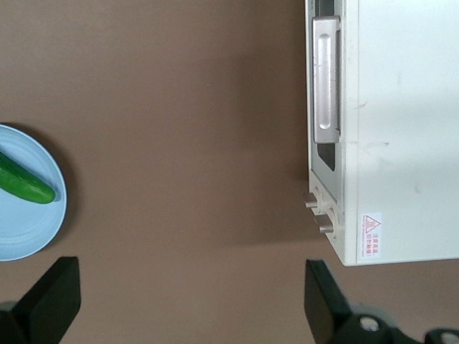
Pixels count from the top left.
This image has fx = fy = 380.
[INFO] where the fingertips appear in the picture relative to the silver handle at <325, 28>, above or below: below
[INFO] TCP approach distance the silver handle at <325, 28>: 10.0 in
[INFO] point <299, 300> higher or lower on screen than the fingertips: lower
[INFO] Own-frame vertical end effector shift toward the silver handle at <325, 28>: up
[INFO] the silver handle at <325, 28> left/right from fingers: right: 4.4 in
